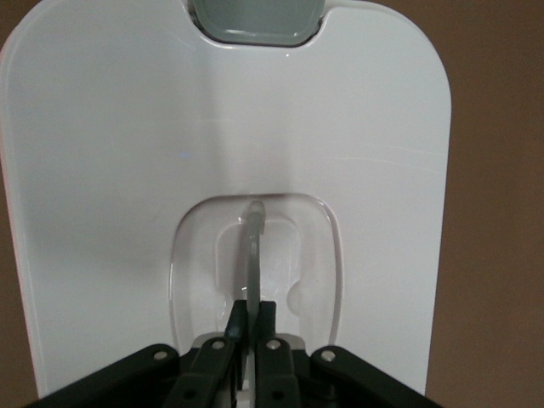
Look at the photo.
**distance the white plastic lid near (127, 170) and the spot at pixel (391, 387)
Options: 143 mm | 69 mm**
143 mm

**In this picture, how far from the camera is the spot at pixel (457, 320)?
Options: 784 mm | 400 mm**
400 mm

**Please determine how far apart the spot at pixel (478, 42) and the spot at pixel (492, 148) are.
Options: 63 mm | 113 mm | 202 mm | 36 mm**
113 mm

